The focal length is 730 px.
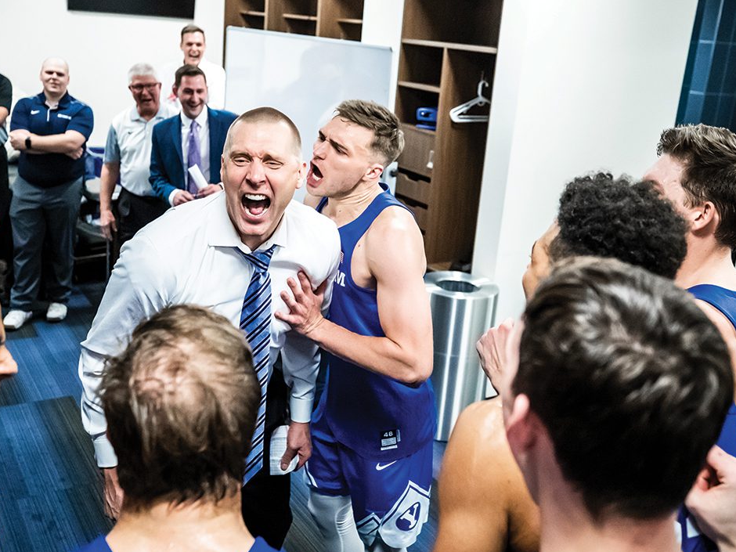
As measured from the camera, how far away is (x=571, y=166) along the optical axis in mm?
3791

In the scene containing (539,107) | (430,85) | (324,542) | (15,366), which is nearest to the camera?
(15,366)

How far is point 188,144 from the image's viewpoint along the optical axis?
4.11m

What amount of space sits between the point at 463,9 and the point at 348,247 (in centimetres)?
285

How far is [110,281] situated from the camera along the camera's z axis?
1.76 m

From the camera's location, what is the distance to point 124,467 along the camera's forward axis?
3.15 feet

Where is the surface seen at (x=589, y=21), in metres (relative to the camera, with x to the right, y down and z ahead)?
(1.09, -1.25, 3.55)

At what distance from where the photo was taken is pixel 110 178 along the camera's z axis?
445 centimetres

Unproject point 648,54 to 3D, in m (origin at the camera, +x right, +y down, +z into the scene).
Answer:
(1.46, -1.15, 3.77)

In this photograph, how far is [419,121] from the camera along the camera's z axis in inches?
176

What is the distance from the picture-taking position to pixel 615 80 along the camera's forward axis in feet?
12.2

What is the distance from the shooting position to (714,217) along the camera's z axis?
1.95 metres

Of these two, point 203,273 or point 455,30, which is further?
point 455,30

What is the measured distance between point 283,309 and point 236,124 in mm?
527

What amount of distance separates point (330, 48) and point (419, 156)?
0.89 m

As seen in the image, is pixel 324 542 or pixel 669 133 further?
pixel 324 542

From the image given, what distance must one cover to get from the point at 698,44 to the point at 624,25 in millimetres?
706

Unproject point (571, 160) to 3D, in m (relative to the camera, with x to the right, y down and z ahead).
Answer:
(1.06, -0.60, 3.78)

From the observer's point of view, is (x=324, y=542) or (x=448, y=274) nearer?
(x=324, y=542)

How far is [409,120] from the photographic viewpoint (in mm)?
4624

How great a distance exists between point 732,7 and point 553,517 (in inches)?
162

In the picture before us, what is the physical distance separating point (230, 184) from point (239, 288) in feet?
0.89

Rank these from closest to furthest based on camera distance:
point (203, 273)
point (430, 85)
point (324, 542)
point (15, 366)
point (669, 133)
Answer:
point (15, 366), point (203, 273), point (669, 133), point (324, 542), point (430, 85)
